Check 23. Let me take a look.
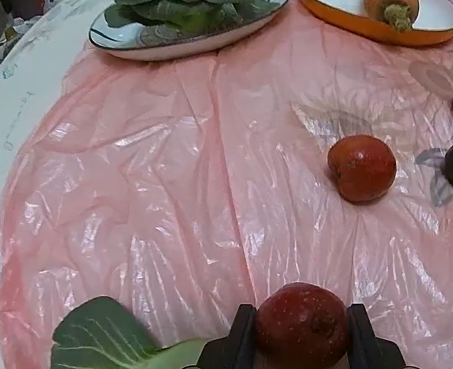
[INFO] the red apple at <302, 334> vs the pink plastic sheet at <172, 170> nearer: the red apple
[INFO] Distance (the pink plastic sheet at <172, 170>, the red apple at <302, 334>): 0.106 m
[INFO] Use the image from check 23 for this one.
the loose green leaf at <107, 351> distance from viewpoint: 0.117 m
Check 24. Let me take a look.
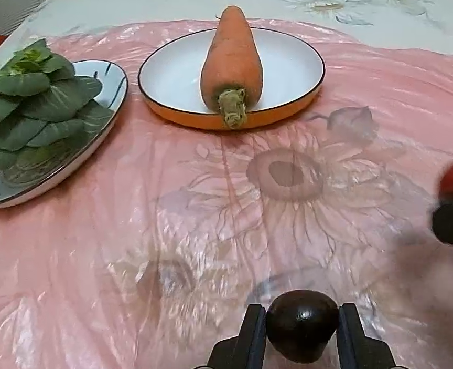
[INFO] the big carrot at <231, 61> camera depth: 0.234 m
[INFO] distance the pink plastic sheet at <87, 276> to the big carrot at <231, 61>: 0.178 m
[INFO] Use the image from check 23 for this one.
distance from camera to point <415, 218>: 0.141 m
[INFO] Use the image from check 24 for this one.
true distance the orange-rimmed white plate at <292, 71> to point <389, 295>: 0.221 m
